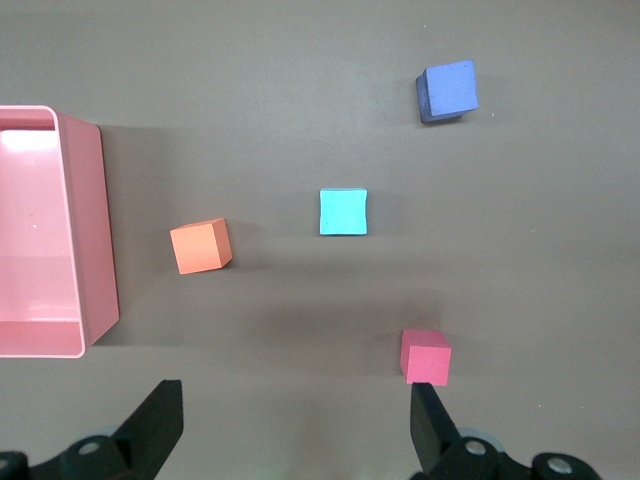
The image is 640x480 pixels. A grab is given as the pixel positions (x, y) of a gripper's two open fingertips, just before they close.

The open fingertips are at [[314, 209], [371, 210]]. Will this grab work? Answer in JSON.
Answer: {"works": true}

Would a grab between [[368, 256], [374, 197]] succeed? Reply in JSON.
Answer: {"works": false, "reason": "slips"}

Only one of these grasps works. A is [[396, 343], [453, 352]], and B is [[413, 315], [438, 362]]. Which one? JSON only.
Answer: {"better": "A", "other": "finger_hits_object"}

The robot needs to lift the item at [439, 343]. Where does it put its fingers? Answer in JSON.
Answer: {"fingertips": [[425, 328], [427, 382]]}

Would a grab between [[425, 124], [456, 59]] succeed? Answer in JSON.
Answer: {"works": true}

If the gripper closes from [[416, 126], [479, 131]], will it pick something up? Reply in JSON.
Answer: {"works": false, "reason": "slips"}

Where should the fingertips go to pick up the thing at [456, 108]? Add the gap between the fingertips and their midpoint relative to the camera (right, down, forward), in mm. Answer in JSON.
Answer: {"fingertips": [[433, 62], [453, 124]], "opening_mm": 82, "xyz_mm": [157, -197, 504]}

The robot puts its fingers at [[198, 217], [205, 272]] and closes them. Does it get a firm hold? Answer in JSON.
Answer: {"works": true}

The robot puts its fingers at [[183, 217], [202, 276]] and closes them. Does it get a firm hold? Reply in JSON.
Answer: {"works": true}

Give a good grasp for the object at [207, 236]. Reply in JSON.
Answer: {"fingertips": [[196, 215], [211, 273]]}

